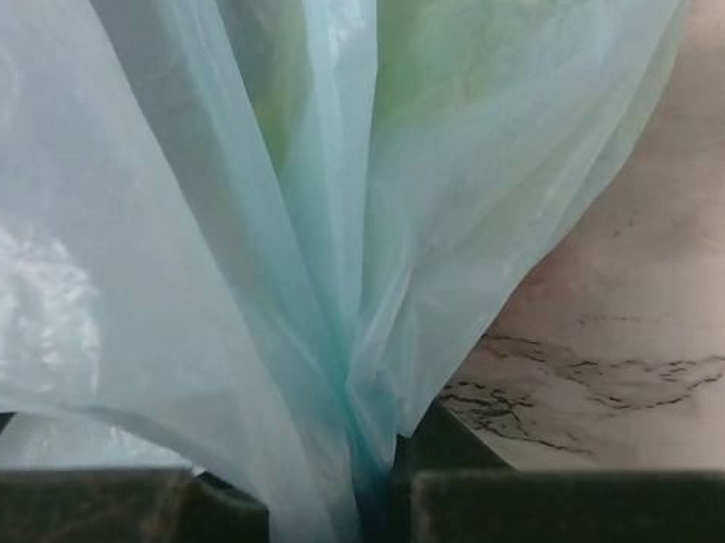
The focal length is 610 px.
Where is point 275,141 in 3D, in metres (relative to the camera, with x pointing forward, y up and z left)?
(0.135, 0.028, 0.019)

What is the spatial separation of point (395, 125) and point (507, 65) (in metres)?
0.024

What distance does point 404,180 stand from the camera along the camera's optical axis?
118 millimetres

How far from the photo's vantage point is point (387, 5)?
0.381 ft

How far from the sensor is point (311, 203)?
0.407 feet

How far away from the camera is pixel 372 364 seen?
10.7cm

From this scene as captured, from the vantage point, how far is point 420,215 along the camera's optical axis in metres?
0.117

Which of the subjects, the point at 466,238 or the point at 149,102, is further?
the point at 149,102

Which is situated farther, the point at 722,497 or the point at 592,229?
the point at 592,229

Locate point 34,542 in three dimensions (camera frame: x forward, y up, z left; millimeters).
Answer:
(32, -14, 17)

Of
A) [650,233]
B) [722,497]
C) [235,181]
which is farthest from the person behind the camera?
[235,181]

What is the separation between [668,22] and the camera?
9.9cm

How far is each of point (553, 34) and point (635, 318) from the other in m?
0.058

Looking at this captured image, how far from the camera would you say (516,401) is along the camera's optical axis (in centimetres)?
14.2

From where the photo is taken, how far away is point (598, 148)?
0.355ft

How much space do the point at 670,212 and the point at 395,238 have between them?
52 mm

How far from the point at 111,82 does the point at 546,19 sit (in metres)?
0.097
